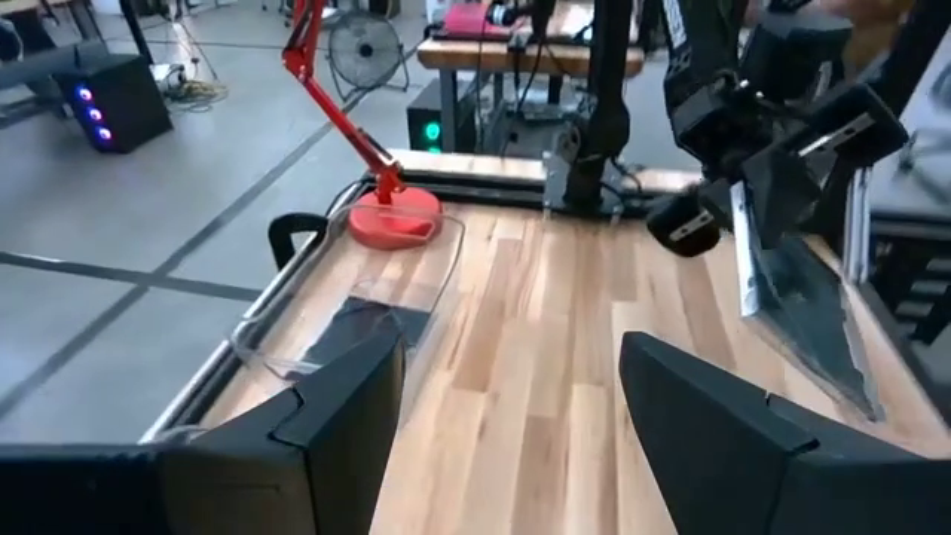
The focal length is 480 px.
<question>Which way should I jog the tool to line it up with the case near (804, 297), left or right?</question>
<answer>Right</answer>
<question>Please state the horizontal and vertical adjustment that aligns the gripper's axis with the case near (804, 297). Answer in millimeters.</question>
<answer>Right: 204 mm and down: 68 mm</answer>
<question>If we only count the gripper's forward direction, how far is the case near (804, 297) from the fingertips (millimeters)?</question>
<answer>194 mm</answer>
